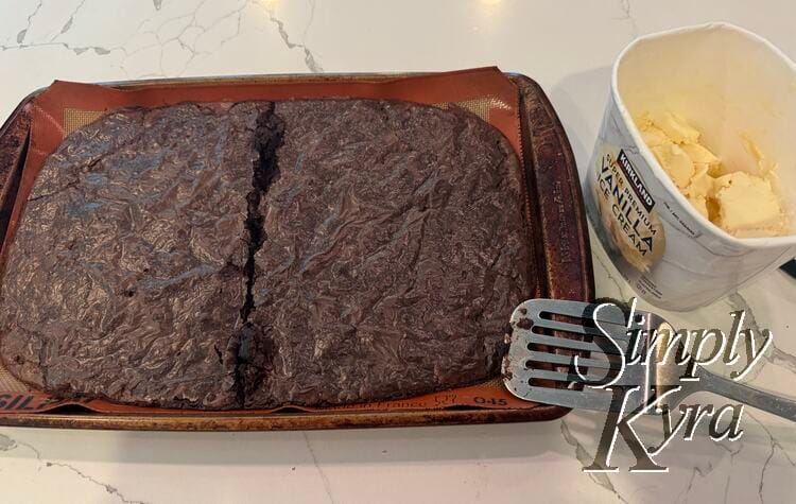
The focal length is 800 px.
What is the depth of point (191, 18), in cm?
79.2
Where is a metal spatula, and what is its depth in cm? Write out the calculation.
Pixel: (559, 349)
Opposite edges: (511, 344), (645, 369)
Span in pixels = sqrt((645 - 511)^2 + (369 - 344)^2) = 136 px
Actual span ≈ 9.3 cm
Distance = focal length * actual span / span in pixels = 800 * 9.3 / 136 = 54.7 cm
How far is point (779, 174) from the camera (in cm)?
56.5
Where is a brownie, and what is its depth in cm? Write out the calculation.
Pixel: (383, 255)
Opposite edges: (313, 405), (453, 108)
Span in pixels = sqrt((453 - 313)^2 + (405 - 108)^2) = 328 px
Actual span ≈ 24.0 cm
Distance = focal length * actual span / span in pixels = 800 * 24.0 / 328 = 58.5 cm
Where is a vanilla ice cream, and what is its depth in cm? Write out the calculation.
Pixel: (714, 178)
Opposite edges: (638, 118), (785, 233)
Span in pixels = sqrt((785 - 638)^2 + (233 - 118)^2) = 187 px
Actual span ≈ 13.0 cm
Distance = focal length * actual span / span in pixels = 800 * 13.0 / 187 = 55.6 cm
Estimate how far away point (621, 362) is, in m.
0.539
